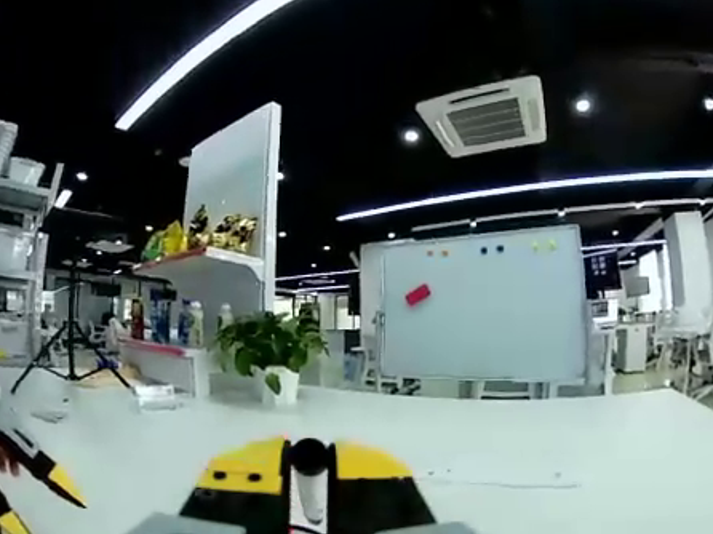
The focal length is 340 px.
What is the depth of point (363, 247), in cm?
552.8
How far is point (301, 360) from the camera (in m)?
1.03
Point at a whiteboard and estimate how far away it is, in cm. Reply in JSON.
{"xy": [501, 314], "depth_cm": 117.5}
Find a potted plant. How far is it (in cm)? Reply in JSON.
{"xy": [270, 346], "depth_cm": 97.6}
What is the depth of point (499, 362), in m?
1.16
